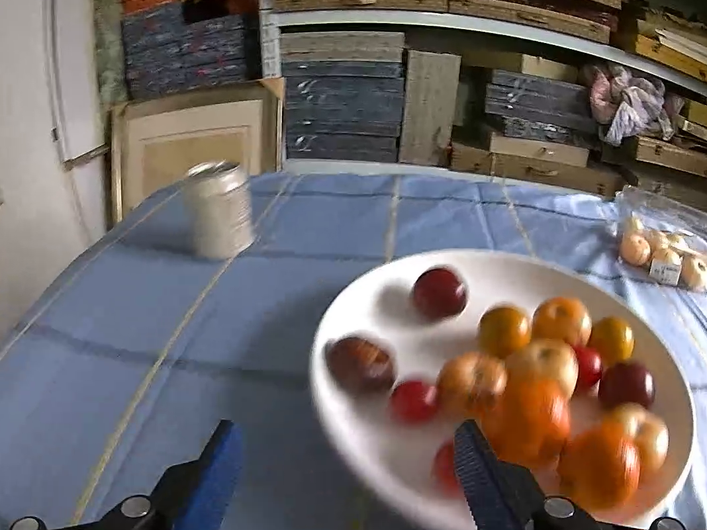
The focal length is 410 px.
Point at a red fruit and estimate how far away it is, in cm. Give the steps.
Position in the image: (415, 402)
Edge pixels: (390, 404), (437, 398)
Size in the image = √((437 - 390)² + (404 - 398)²) = 47 px
Physical size ≈ 2.6 cm
Distance from the camera = focal length · physical size / size in the image = 410 · 2.6 / 47 = 22.7 cm
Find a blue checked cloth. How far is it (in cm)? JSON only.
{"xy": [147, 345], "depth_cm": 29.2}
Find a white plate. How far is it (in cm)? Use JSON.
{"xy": [386, 452], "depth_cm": 20.9}
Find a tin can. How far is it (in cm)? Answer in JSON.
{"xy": [216, 187], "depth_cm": 35.1}
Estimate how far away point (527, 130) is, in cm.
110.8
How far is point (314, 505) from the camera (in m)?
0.199
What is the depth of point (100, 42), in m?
1.007
